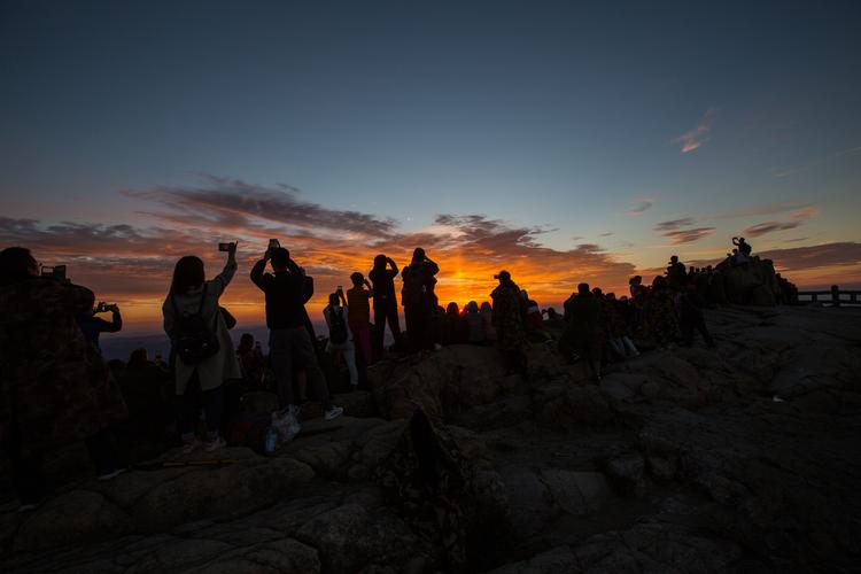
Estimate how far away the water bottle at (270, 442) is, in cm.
533.2
